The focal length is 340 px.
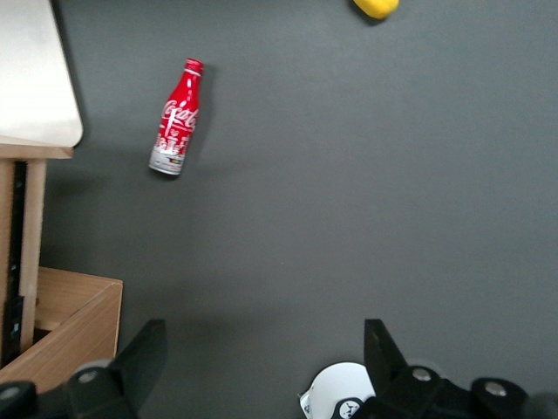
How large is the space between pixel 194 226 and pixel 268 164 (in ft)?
0.593

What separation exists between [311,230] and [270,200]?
3.77 inches

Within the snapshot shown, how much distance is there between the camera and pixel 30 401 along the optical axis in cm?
9.2

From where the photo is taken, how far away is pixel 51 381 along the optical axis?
0.466m

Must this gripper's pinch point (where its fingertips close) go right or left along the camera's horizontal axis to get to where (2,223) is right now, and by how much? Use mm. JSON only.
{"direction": "left", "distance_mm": 303}

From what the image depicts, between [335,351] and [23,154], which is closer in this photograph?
[23,154]

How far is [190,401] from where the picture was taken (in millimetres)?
703

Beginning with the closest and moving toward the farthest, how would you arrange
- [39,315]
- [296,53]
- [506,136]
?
[39,315]
[296,53]
[506,136]

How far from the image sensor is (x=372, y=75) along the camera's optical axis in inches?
22.99

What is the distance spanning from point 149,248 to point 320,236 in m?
0.325

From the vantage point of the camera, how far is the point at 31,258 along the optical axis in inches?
16.54

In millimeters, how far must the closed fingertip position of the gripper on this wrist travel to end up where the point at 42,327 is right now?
463

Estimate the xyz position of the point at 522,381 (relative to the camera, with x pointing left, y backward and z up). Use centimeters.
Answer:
(-51.5, -71.5, -36.9)

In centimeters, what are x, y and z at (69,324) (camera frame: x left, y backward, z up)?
(31.4, -48.9, -16.8)

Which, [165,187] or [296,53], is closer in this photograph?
[296,53]

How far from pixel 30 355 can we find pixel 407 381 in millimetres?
492

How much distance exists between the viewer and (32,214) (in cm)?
40.8

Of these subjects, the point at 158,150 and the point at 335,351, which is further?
the point at 335,351

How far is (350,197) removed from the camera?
626 millimetres

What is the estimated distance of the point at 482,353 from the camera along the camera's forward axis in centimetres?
69.8

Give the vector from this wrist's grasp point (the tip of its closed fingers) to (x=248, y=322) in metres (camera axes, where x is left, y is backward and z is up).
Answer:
(0.058, -0.515, -0.172)

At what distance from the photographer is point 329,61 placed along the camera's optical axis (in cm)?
57.8

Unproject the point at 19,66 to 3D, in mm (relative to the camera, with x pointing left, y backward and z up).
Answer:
(446, -565, 243)

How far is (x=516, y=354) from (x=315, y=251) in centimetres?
49.0

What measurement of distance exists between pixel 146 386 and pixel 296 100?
1.767ft

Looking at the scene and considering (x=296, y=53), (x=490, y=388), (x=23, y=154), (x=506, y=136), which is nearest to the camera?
(x=490, y=388)

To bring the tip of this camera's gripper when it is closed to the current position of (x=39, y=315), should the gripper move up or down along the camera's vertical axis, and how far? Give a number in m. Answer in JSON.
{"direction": "down", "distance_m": 0.102}
